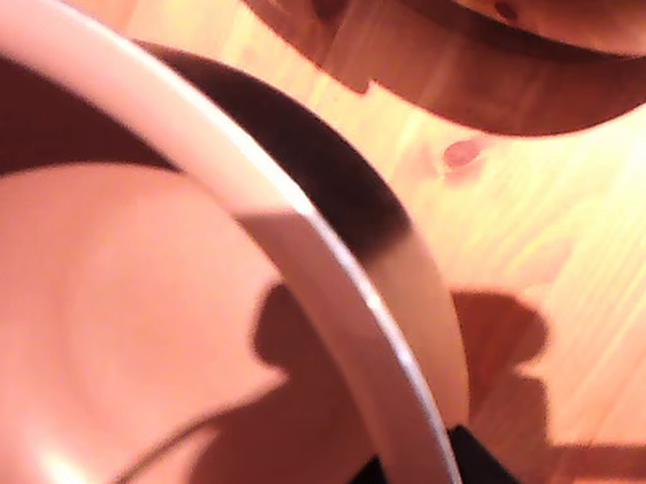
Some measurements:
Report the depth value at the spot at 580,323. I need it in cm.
30.7 cm

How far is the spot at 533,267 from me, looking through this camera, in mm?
310 mm

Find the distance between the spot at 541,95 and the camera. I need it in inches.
11.8 in

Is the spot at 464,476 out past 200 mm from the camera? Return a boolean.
False

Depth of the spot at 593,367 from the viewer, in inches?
12.1 in

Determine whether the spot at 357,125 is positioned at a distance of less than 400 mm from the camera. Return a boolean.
True

